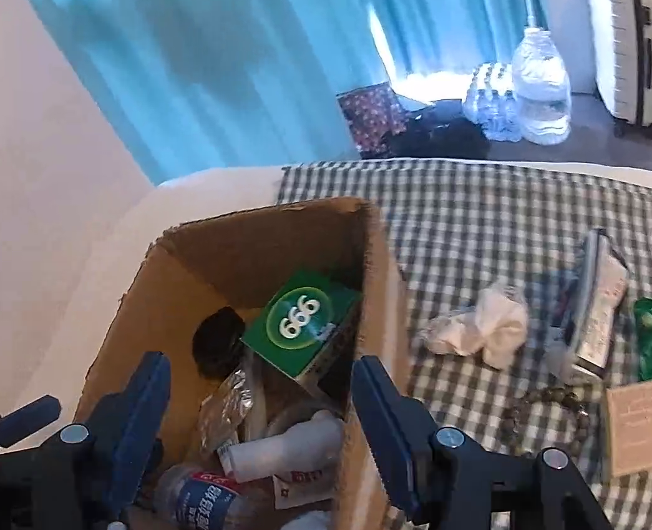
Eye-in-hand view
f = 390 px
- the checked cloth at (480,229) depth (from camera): 15.5 inches.
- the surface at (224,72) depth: 35.2 inches.
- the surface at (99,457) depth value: 2.5 inches.
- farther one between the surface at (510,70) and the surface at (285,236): The surface at (510,70).
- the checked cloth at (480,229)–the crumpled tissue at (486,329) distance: 5.3 inches.
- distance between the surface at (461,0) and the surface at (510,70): 18.8 inches.
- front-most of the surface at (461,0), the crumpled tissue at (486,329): The crumpled tissue at (486,329).
